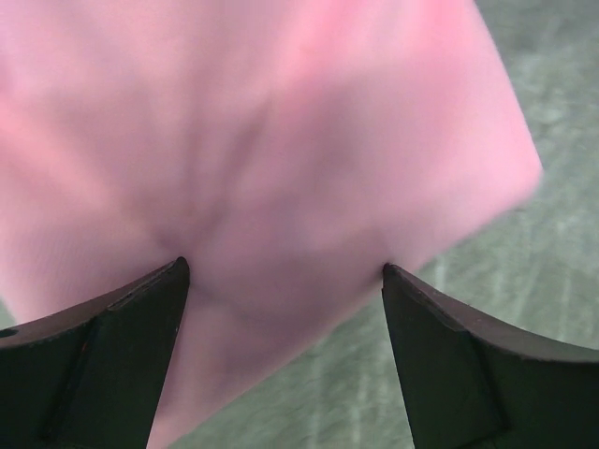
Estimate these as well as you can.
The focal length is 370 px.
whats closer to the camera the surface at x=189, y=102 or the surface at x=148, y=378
The surface at x=148, y=378
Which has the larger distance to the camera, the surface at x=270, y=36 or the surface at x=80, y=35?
The surface at x=270, y=36
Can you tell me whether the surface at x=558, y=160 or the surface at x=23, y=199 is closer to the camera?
The surface at x=23, y=199
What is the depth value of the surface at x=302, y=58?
146 mm
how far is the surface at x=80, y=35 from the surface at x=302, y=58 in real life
79 mm
